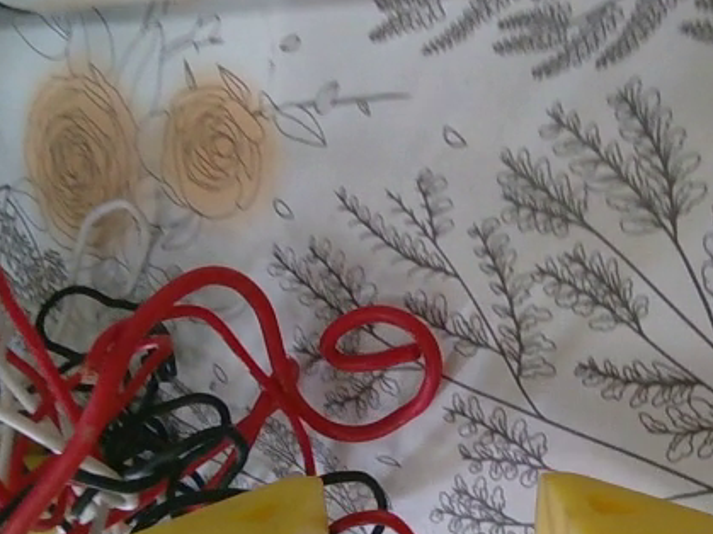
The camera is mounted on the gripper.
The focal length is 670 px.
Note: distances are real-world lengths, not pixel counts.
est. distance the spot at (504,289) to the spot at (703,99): 0.040 m
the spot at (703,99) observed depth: 0.084 m
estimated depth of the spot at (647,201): 0.090 m
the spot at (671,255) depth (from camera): 0.090 m
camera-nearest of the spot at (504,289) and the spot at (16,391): the spot at (504,289)
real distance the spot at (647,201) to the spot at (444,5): 0.043 m
